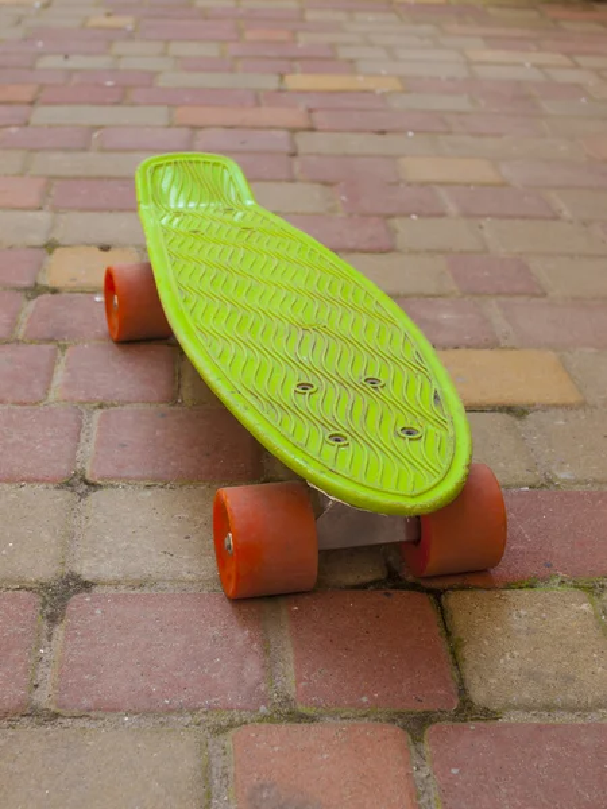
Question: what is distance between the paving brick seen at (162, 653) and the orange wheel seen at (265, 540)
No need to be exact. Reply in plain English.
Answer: Looks like 8 centimetres.

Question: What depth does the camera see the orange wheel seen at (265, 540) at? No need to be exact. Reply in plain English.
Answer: Approximately 91 centimetres.

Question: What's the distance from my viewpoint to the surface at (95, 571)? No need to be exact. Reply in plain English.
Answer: 95 centimetres from the camera.

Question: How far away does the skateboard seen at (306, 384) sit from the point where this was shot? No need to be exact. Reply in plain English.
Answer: I'd estimate 98 centimetres.

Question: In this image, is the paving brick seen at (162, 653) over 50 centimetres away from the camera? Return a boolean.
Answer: True

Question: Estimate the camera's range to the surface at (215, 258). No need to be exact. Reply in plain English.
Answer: Approximately 112 centimetres.

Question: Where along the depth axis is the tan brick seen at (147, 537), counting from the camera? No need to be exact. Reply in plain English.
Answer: Around 98 centimetres.

